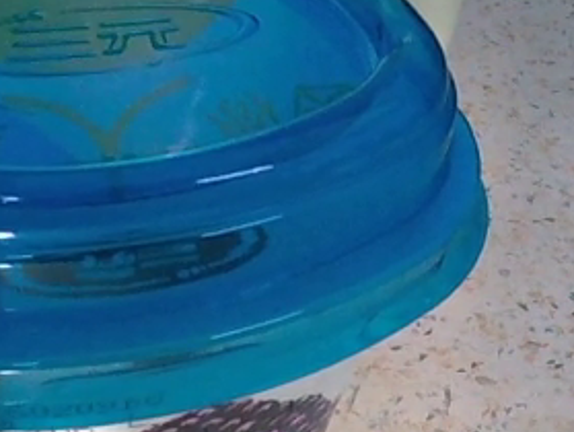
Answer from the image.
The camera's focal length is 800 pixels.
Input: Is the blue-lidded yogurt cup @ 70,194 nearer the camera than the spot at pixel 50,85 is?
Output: Yes.
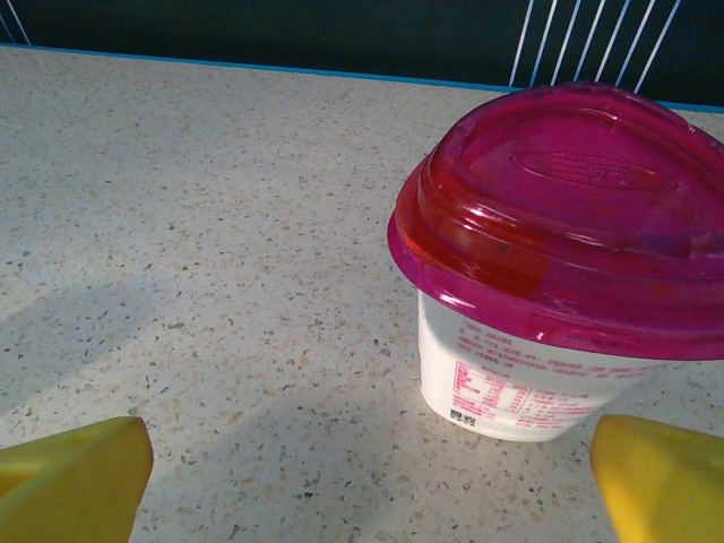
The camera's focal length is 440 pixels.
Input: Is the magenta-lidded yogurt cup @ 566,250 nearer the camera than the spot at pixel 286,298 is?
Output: Yes.
